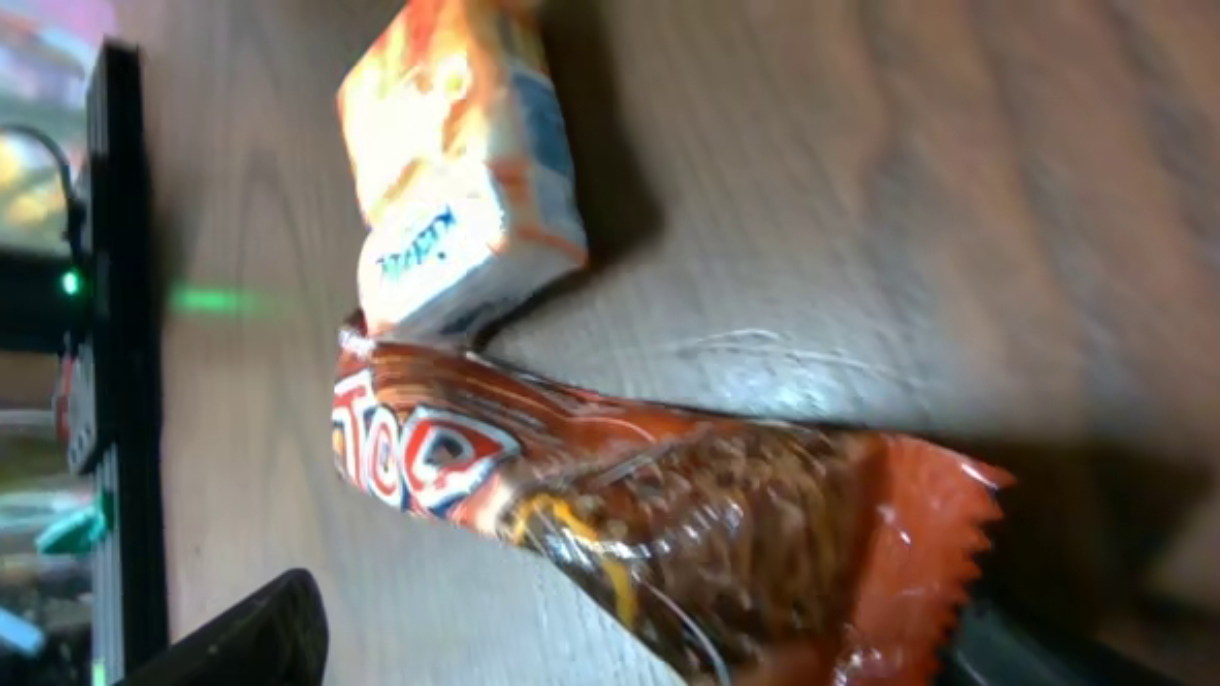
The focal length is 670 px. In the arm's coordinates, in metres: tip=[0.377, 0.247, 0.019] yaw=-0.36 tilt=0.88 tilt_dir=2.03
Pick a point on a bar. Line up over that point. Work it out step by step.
Bar: at (713, 527)
Going straight down, the gripper lands at: (592, 614)
Gap right in the picture ≈ 0.017 m
Gap up in the picture ≈ 0.013 m
Picture right, in the arm's axes = (cos(yaw), sin(yaw)) = (cos(-0.36), sin(-0.36)) = (0.936, -0.352)
Picture up, in the arm's axes = (-sin(yaw), cos(yaw)) = (0.352, 0.936)
Move = gap right × picture right + gap up × picture up = 0.017 × (0.936, -0.352) + 0.013 × (0.352, 0.936) = (0.020, 0.006) m
Target = tip + move = (0.377, 0.247) + (0.020, 0.006) = (0.397, 0.253) m
Distance to move = √(0.020² + 0.006²) = 0.021 m
Lined up to begin with (within 0.02 m)? 0.021 ≥ 0.02, so no
